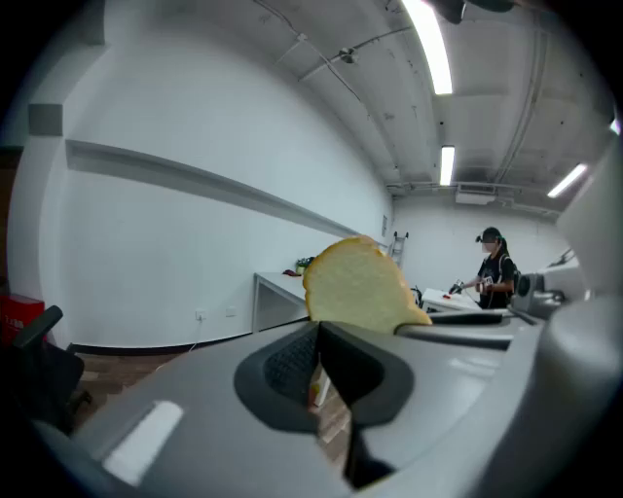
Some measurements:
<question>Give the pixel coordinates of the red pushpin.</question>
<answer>I can't spot any red pushpin.</answer>
<question>closer one? the spot at (367, 226) / the spot at (424, 198)</question>
<answer>The spot at (367, 226)</answer>
<question>Locate the bread and estimate the distance from the camera (feet).</question>
<answer>(360, 287), 0.4 feet</answer>
<question>Is the spot at (359, 285) nearer the camera than the spot at (337, 155) is? Answer yes or no.</question>
<answer>Yes</answer>
